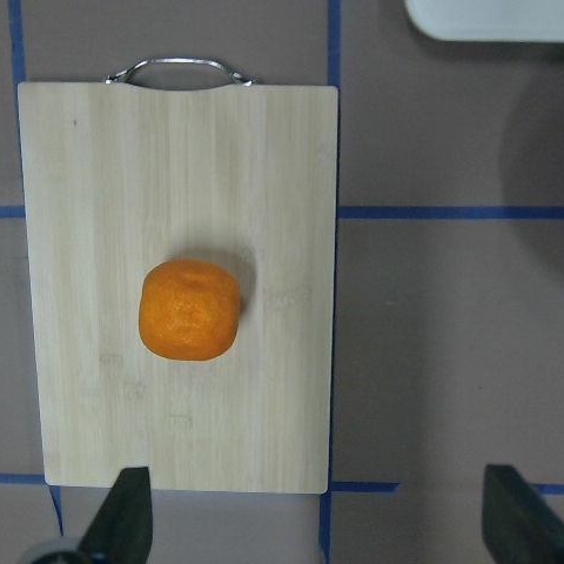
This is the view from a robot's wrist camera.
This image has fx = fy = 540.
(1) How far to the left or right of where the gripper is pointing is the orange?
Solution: left by 6.4 centimeters
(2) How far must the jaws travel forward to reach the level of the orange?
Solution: approx. 19.3 centimeters
